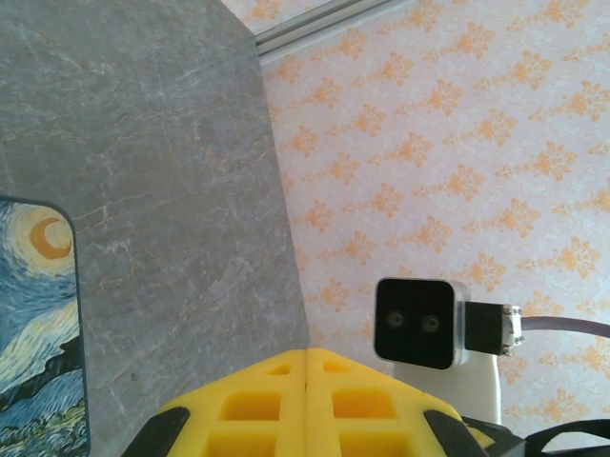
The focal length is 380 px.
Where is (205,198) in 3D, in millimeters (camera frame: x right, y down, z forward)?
(-107, -35, 422)

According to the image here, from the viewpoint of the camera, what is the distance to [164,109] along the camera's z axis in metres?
0.388

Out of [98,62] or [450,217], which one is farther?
[450,217]

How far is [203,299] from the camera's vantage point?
0.384 metres

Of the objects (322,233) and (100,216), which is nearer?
(100,216)

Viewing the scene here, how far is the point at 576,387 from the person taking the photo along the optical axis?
1.734 ft

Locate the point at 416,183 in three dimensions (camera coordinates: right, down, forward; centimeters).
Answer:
(19.1, -7.6, 61.2)

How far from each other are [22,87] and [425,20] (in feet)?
1.909

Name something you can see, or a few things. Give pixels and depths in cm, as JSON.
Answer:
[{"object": "starry-night box", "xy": [38, 315], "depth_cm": 16.2}]

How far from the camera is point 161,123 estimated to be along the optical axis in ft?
1.245

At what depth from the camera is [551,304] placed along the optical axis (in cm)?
54.1

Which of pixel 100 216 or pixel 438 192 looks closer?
pixel 100 216

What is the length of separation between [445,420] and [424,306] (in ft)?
0.413

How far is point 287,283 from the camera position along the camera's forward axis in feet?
1.883

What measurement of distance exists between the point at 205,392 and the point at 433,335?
134 millimetres

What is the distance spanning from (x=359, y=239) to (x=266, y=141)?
0.746 ft

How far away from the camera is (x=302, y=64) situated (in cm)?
68.8

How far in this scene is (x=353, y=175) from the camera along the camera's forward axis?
65.2cm
